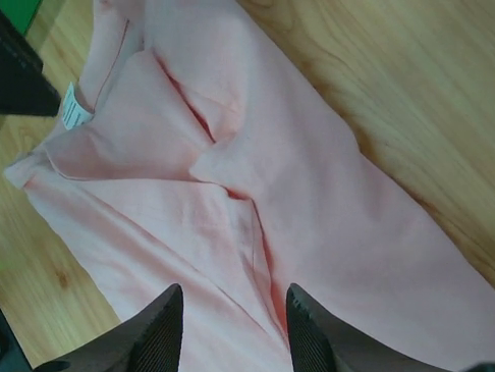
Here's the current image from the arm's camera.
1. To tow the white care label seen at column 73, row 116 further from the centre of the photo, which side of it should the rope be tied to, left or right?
Left.
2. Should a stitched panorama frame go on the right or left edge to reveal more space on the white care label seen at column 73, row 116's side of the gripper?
Left.
